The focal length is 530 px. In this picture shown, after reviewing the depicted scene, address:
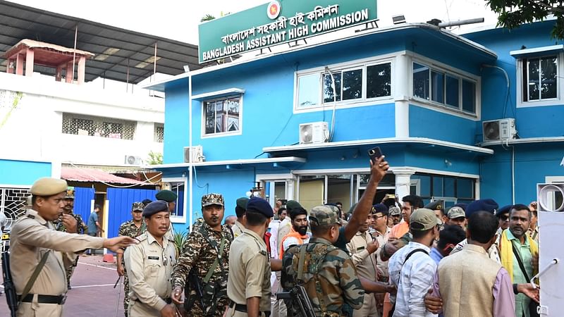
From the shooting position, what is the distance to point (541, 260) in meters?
3.63

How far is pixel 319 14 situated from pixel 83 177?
470 inches

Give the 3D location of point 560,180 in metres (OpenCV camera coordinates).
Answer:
(7.03, 0.56, 13.51)

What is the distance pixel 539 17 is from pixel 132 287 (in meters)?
7.87

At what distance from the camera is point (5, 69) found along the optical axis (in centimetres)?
3231

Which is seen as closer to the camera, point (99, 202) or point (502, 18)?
point (502, 18)

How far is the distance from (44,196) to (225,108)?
44.1 feet

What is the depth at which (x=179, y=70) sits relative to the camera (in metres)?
30.6

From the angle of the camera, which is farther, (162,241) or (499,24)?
(499,24)

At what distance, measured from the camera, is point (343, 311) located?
392 centimetres

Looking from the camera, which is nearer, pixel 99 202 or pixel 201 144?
pixel 201 144

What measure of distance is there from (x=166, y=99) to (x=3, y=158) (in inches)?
229

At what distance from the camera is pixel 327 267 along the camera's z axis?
12.8ft

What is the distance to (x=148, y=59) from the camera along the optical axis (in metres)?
29.1

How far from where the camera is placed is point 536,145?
1368 centimetres

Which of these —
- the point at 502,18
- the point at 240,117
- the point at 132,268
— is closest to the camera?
the point at 132,268

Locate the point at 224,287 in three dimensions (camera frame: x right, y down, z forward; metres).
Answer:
(-0.55, 1.23, 5.11)

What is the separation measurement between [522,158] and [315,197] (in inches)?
217

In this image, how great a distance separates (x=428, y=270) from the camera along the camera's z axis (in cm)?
416

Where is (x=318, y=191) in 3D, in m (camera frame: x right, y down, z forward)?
(0.99, 0.91, 14.53)

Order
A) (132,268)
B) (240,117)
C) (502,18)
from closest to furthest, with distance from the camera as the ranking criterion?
(132,268) → (502,18) → (240,117)

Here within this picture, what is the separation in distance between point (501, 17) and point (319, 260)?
6997 millimetres

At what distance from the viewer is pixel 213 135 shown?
17.8 metres
